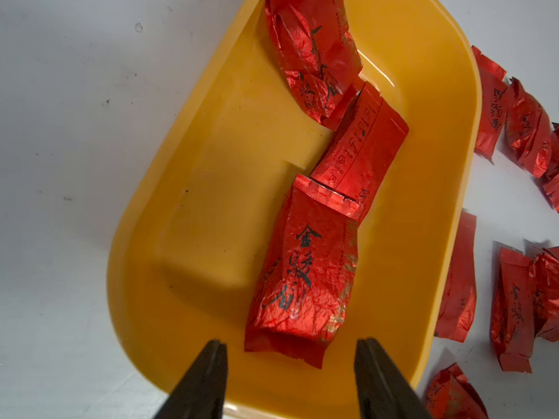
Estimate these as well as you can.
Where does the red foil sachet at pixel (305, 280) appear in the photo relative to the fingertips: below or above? Above
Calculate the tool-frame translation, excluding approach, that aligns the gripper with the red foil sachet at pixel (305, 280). 0.007 m right, 0.033 m down
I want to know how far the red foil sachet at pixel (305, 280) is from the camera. Roughly 0.168 m
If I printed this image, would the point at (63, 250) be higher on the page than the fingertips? Yes
